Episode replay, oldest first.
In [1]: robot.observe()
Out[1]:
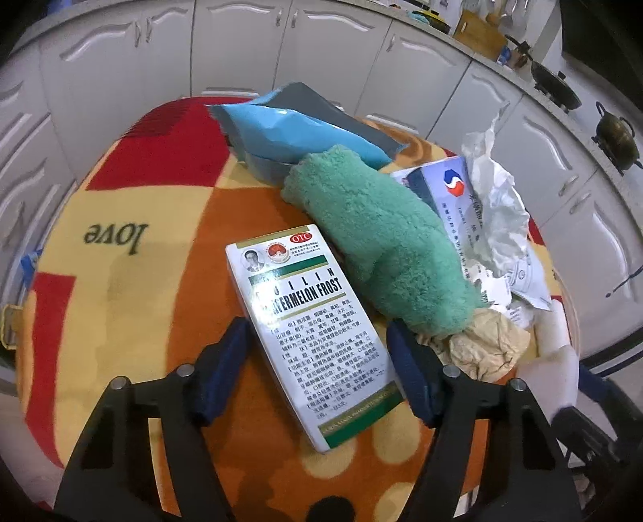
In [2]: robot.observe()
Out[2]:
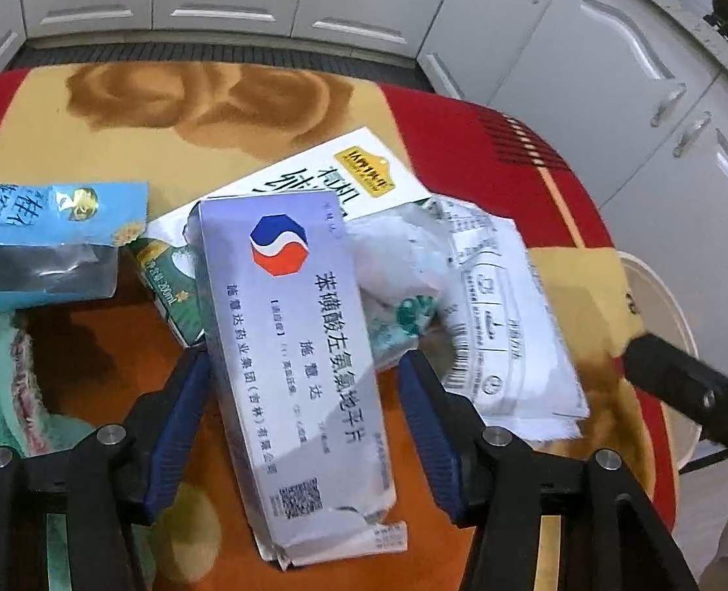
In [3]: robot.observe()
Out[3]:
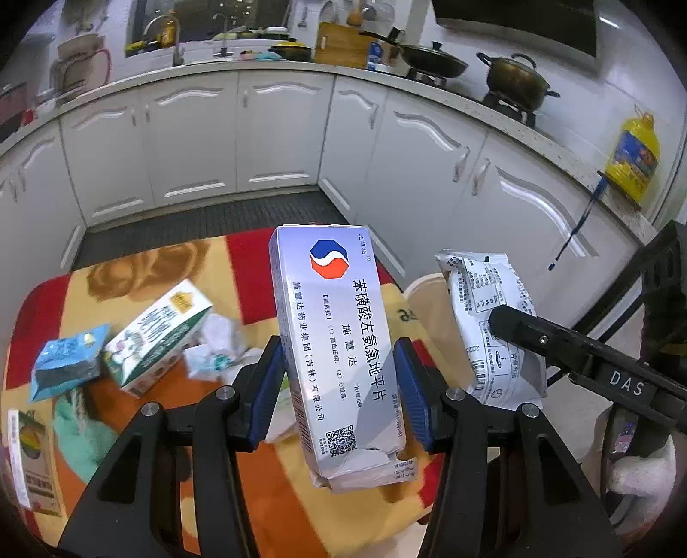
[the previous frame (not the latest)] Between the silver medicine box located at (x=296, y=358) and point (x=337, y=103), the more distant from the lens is point (x=337, y=103).
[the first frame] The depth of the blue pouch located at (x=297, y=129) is 11.3 centimetres.
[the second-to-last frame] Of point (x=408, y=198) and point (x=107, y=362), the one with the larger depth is point (x=408, y=198).
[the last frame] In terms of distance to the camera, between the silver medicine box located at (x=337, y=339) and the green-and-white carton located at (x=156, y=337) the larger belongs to the green-and-white carton.
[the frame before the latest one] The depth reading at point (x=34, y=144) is 15.4 centimetres.
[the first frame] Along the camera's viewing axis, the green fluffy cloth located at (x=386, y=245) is 11.2 centimetres out.
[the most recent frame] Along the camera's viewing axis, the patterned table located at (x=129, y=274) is 26.4 centimetres out.
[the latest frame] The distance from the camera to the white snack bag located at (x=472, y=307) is 14.8 centimetres.
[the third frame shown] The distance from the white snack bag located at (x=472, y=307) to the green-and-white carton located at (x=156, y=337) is 24.2 centimetres.
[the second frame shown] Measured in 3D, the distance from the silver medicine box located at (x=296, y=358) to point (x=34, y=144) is 19.4 centimetres.
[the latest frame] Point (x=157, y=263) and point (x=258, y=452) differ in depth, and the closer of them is point (x=258, y=452).
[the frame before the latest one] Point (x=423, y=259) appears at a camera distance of 14.1 centimetres.
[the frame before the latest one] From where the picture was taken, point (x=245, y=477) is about 10.8 centimetres away.
